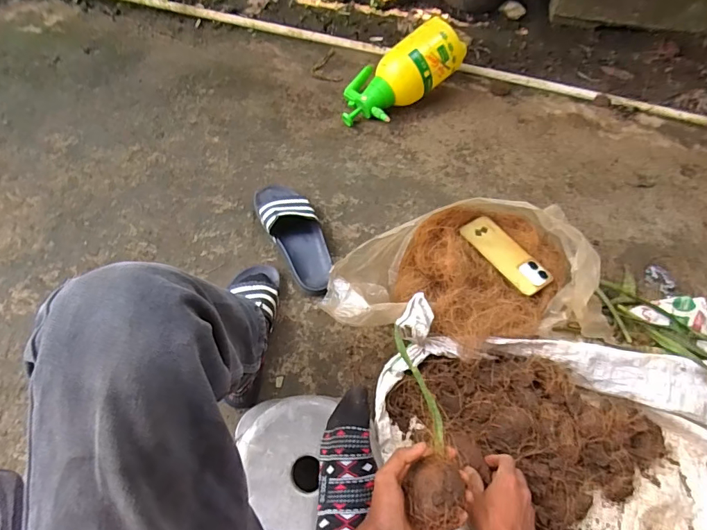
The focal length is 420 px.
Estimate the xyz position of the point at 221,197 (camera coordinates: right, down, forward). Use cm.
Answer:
(-27.9, -14.2, 86.7)

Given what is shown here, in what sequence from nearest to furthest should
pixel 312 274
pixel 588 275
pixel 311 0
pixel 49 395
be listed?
pixel 49 395, pixel 588 275, pixel 312 274, pixel 311 0

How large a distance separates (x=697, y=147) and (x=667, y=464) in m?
0.708

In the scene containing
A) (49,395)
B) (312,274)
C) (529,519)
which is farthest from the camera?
(312,274)

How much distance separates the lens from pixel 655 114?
1057mm

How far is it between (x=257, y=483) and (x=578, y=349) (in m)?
0.541

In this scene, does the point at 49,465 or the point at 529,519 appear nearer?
the point at 49,465

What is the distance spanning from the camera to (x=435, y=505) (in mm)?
452

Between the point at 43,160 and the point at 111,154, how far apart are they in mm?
140

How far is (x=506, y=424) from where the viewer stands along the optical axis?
668 millimetres

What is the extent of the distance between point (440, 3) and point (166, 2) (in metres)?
0.716

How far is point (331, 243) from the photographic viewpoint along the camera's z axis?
0.853 m

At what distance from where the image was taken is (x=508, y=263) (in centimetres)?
75.9

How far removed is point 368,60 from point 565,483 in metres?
0.970

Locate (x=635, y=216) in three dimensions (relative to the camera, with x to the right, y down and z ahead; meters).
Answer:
(0.574, -0.101, 0.938)

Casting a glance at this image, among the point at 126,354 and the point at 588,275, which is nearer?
the point at 126,354

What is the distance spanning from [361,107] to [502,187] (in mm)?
354

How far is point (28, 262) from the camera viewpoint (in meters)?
0.754

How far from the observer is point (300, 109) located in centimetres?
98.6

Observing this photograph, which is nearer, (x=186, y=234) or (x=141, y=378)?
(x=141, y=378)

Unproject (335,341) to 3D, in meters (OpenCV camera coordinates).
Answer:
(-0.035, 0.138, 0.763)

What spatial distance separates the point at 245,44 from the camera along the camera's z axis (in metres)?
1.050

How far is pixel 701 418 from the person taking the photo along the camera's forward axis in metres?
0.738
